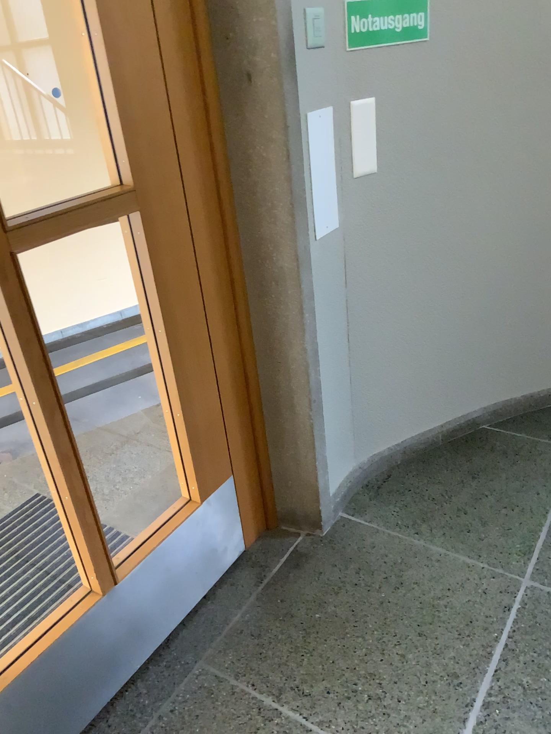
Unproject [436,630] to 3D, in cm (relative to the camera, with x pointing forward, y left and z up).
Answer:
(166, -44, -74)

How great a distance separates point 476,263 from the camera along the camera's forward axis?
2.19m

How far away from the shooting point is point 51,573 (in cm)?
203

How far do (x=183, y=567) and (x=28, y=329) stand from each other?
882 millimetres

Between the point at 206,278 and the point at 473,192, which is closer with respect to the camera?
the point at 206,278

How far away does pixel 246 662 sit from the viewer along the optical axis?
64.6 inches

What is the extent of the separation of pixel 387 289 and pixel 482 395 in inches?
29.8

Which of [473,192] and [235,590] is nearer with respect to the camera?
[235,590]

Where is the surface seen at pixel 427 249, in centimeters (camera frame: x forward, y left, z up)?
(206, -52, 37)

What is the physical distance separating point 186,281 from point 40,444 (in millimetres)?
526

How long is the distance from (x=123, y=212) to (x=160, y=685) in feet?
3.99

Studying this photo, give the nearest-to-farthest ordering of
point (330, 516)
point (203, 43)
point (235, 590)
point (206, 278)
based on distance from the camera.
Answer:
point (203, 43) → point (206, 278) → point (235, 590) → point (330, 516)

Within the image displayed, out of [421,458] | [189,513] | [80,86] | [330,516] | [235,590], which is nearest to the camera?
[80,86]

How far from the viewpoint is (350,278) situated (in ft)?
6.30

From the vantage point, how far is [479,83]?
6.25 ft

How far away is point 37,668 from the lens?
1.37 meters

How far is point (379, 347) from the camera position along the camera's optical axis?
2.11 meters

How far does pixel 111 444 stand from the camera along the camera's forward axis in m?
2.65

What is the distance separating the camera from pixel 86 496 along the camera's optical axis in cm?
141

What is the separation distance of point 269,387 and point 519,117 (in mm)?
1225

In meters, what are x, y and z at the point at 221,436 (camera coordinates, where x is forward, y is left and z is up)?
(1.82, 0.16, -0.23)

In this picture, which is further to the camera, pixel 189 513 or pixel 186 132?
pixel 189 513

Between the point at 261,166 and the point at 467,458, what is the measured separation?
4.62 feet
